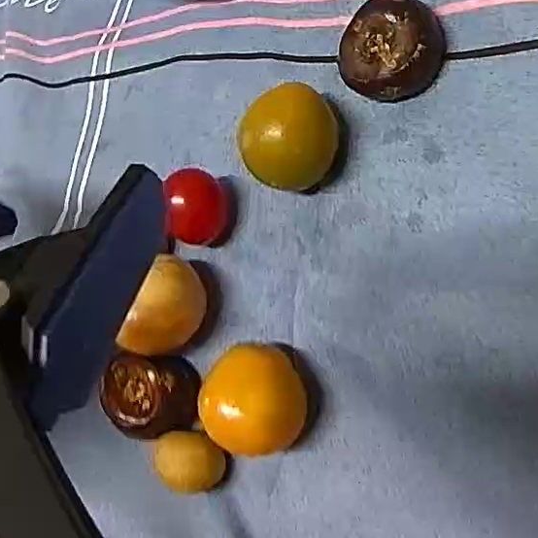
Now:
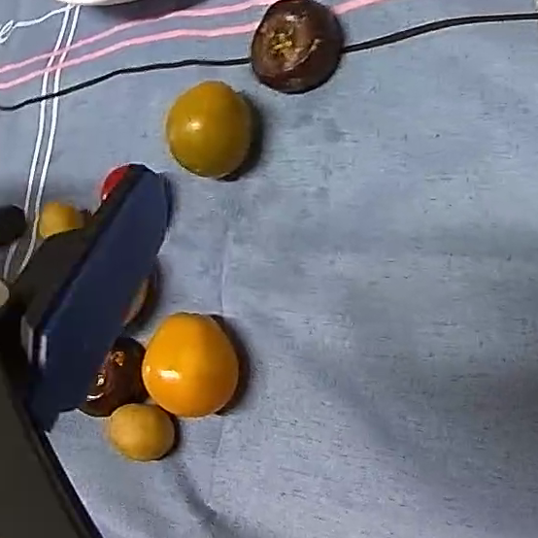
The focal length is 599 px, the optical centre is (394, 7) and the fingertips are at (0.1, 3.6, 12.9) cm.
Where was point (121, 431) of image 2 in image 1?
[168, 462]
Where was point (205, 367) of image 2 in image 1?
[272, 406]
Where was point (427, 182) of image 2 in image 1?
out of view
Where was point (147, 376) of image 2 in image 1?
[204, 408]
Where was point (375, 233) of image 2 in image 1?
[476, 271]
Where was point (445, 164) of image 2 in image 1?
out of view
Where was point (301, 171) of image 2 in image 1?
[392, 192]
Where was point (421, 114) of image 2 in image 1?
[536, 139]
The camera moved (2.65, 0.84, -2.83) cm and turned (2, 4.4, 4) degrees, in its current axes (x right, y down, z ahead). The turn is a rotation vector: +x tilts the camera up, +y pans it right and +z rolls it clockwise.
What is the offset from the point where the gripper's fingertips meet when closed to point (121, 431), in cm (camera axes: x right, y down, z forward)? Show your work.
Same point in image 1: (168, 462)
Lens distortion: too large to triangulate
Estimated depth ≈ 17.6 cm
Right of the camera ≈ -10.9 cm
Down from the camera ≈ 17.0 cm
From the fingertips = (right, down, depth) − fingertips = (-10.9, 17.0, 17.6) − (0.1, 3.6, 12.9) = (-11.0, 13.4, 4.7) cm
Between the fingers? no
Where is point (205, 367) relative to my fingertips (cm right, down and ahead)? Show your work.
Same point in image 1: (272, 406)
Lens distortion: too large to triangulate
Estimated depth ≈ 18.1 cm
Right of the camera ≈ -6.9 cm
Down from the camera ≈ 13.1 cm
From the fingertips = (right, down, depth) − fingertips = (-6.9, 13.1, 18.1) − (0.1, 3.6, 12.9) = (-7.0, 9.5, 5.2) cm
Between the fingers? no
